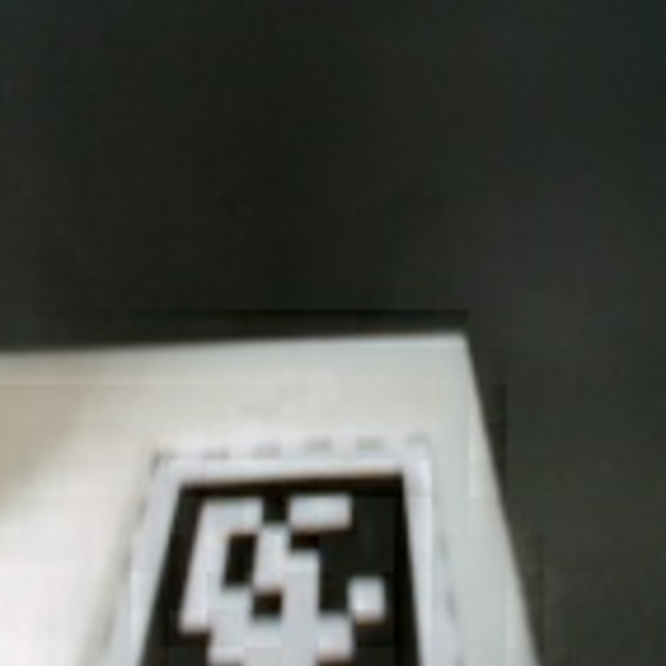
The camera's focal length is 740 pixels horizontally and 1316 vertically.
closer to viewer point 114,447 vs point 560,255: Point 114,447
closer to viewer point 82,443 vs point 208,72: Point 82,443
depth at point 255,39: 121 millimetres
point 597,189 range from camera: 125 millimetres
point 297,110 depth: 123 millimetres
point 208,72 ↔ point 297,110 distance: 15 millimetres
